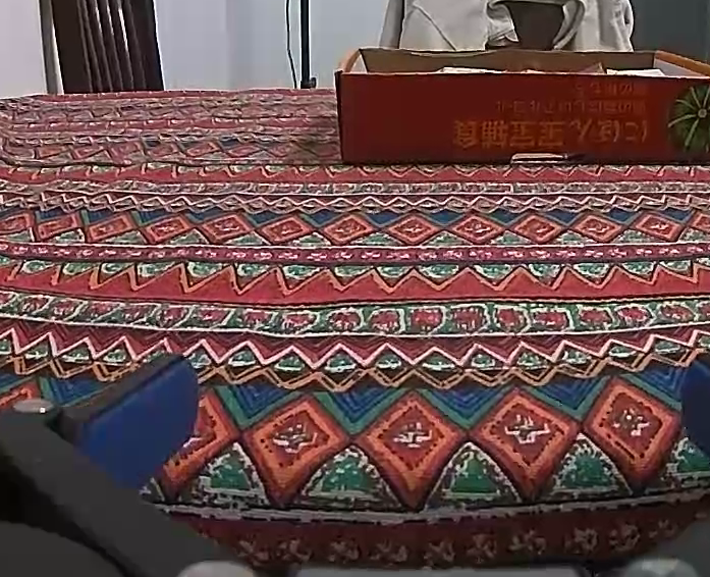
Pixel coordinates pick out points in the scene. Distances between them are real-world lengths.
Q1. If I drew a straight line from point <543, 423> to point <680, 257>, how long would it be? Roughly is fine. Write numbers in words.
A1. Eighteen centimetres

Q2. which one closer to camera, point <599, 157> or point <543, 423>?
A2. Point <543, 423>

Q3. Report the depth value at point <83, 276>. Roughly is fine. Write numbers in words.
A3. Thirty-seven centimetres

